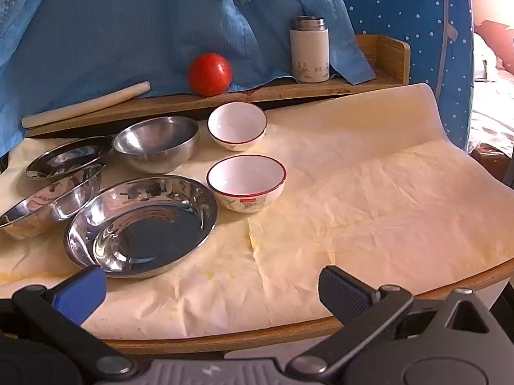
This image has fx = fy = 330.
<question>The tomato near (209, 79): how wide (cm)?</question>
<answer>7.0 cm</answer>
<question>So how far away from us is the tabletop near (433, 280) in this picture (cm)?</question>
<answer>23.9 cm</answer>
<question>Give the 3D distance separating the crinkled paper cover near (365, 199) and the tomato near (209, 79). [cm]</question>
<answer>29.0 cm</answer>
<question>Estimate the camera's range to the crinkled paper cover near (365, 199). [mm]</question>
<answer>354 mm</answer>
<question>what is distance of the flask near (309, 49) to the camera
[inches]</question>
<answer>19.3 in</answer>
